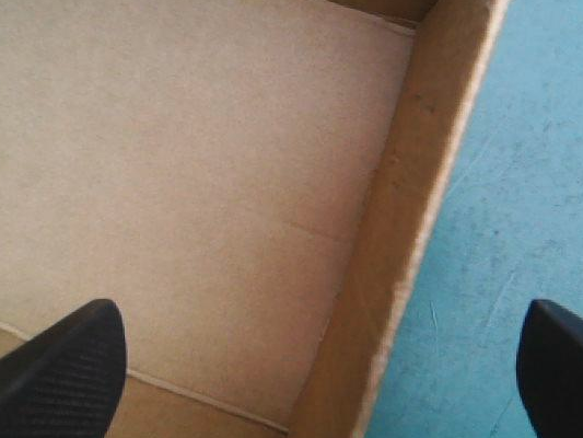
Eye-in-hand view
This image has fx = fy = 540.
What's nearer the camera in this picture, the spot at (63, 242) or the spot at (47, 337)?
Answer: The spot at (47, 337), I think.
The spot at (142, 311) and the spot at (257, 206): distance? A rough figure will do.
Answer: My estimate is 68 millimeters.
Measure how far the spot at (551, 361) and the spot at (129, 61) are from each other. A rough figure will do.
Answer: ~200 millimeters
